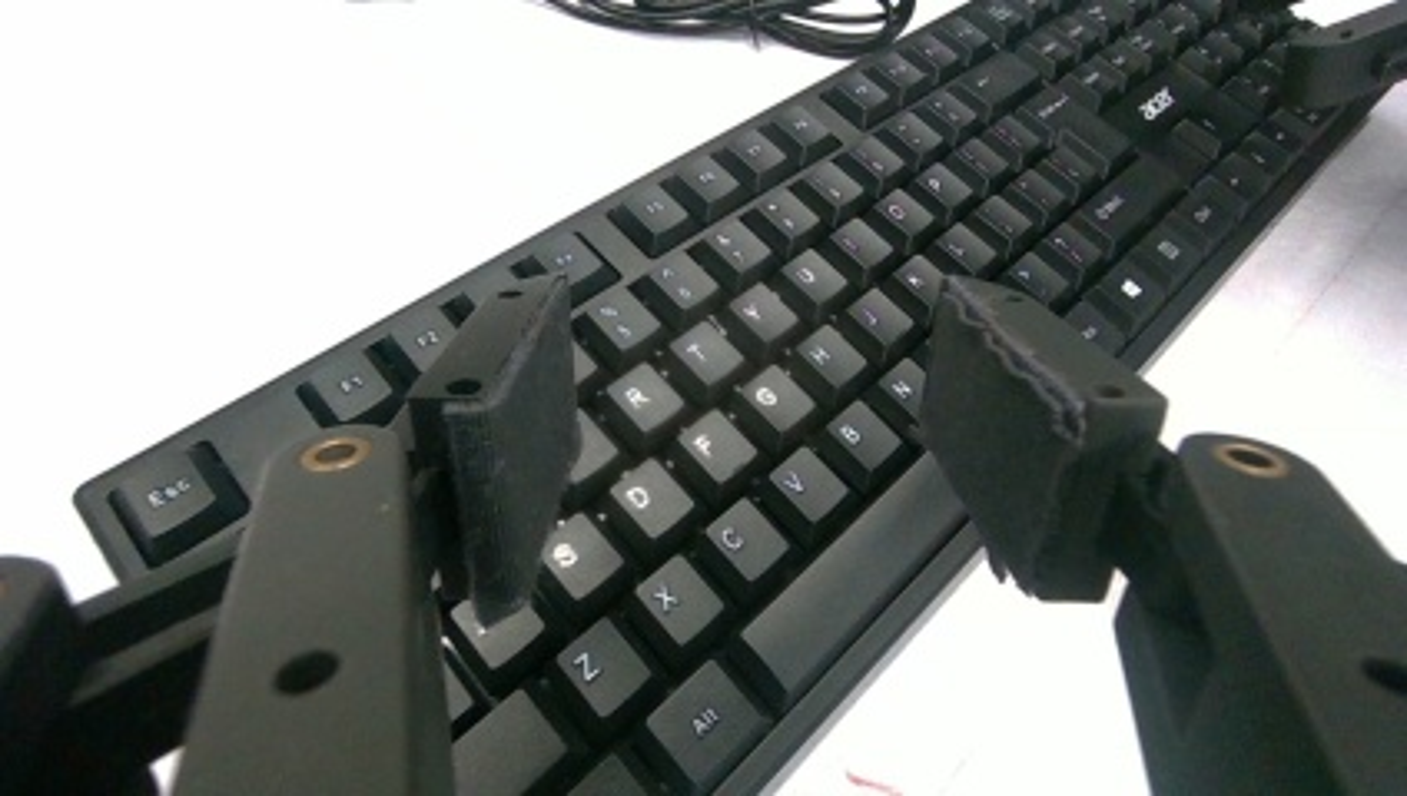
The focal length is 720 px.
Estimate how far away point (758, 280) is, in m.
0.19
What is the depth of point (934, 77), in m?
0.23
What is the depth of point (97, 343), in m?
0.17
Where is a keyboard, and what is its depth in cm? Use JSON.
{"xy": [1063, 150], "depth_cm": 22.3}
